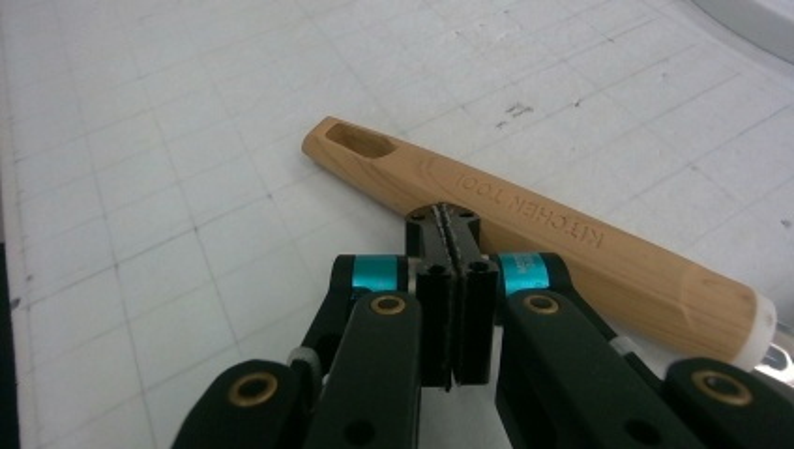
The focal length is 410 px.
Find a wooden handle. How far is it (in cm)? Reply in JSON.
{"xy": [678, 304], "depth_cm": 8.2}
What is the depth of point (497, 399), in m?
0.076
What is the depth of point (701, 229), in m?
0.114
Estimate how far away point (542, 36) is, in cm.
16.0
